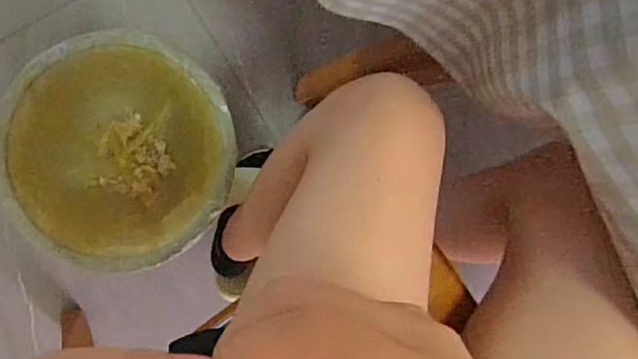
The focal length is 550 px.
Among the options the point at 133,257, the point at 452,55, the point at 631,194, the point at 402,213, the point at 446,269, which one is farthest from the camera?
the point at 133,257

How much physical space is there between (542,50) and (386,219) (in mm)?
157

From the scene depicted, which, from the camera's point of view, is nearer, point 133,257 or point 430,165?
point 430,165

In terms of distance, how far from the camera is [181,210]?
24.59 inches

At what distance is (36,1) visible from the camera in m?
0.797

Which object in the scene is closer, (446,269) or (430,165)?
(430,165)

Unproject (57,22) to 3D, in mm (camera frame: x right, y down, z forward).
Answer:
(-426, -255, 817)

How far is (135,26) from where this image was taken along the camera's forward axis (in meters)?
0.855

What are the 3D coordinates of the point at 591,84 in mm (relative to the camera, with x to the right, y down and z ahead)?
(141, -52, 323)

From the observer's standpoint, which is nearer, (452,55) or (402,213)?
(402,213)

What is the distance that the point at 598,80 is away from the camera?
319 millimetres

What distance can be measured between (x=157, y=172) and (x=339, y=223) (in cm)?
47.0

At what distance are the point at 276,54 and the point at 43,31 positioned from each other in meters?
0.385

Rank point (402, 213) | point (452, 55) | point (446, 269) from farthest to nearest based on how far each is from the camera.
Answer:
point (446, 269) > point (452, 55) > point (402, 213)

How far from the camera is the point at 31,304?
31.83 inches

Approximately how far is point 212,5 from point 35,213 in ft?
1.558

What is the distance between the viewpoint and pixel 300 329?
0.487 feet

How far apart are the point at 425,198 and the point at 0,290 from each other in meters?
0.683

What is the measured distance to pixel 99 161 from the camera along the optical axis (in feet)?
2.689

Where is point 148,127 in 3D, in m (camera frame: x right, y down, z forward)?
(-0.270, -0.081, 0.821)

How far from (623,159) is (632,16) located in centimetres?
8.4

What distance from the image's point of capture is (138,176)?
79.8 centimetres

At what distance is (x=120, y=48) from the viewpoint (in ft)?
1.858
